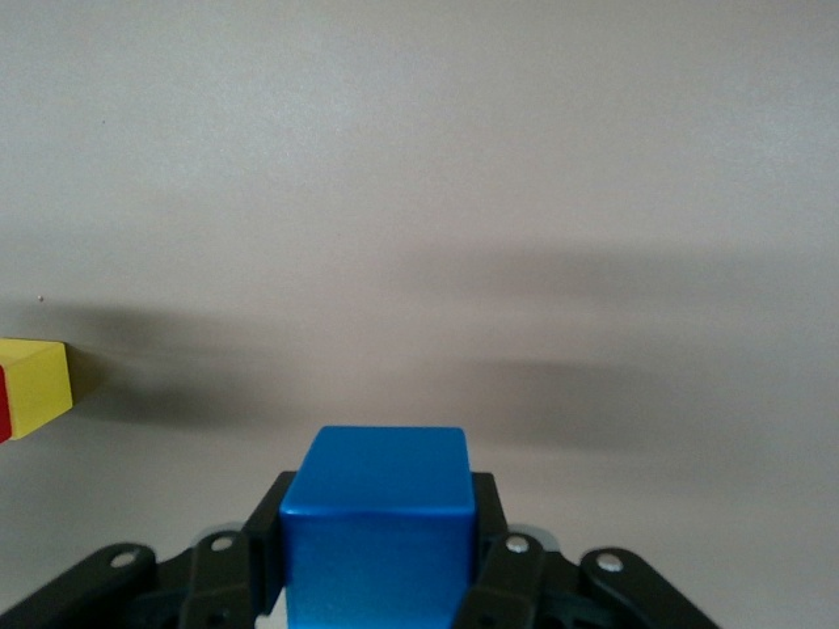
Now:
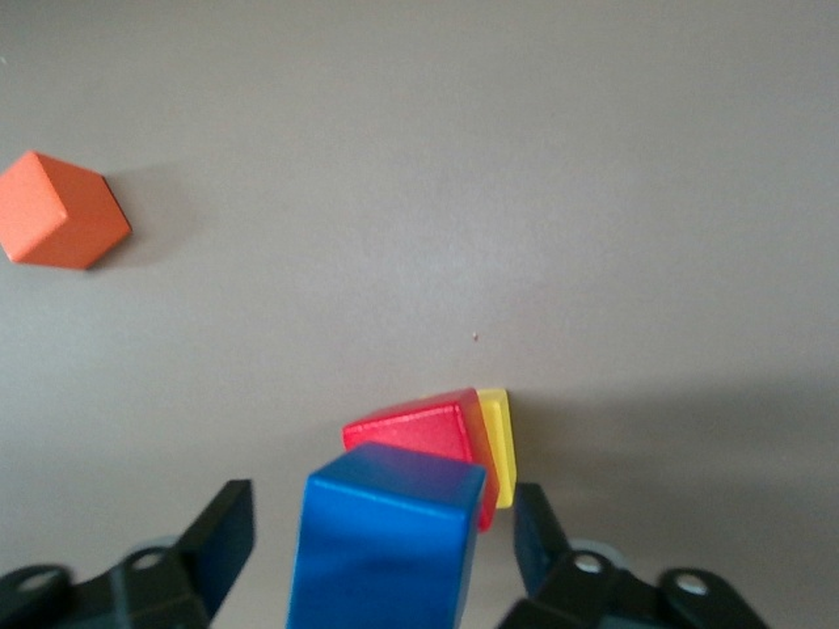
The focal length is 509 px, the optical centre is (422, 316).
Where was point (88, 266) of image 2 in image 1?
out of view
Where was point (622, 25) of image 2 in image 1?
[164, 57]
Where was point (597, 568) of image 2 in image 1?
on the gripper
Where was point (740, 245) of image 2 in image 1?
[240, 273]
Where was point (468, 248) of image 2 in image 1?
[33, 230]
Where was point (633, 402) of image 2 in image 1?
[159, 373]
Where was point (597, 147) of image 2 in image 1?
[139, 166]
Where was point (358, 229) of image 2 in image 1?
out of view
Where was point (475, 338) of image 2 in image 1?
[42, 305]
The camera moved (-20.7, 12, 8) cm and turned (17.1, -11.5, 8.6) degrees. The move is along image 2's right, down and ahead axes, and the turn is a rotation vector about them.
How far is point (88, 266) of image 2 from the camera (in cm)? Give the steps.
Match in image 1: out of view, so can't triangulate
Estimated depth ≈ 34.7 cm
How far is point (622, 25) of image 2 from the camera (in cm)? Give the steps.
Match in image 1: (164, 57)
Lens distortion: small
With the camera's turn undone = (164, 57) rotated by (-17.1, 11.5, -8.6) degrees = (278, 266)
Shift in x = 278 - 622 = -344 px
Pixels from centre = 278 - 422 = -144 px
Depth = (focal length * move right - pixels from centre * move ahead) / shift = (509 * (-20.7) - (-144) * 8) / (-344) = (-10536.3 - (-1152)) / (-344) = -9384.3 / (-344) = 27.3 cm
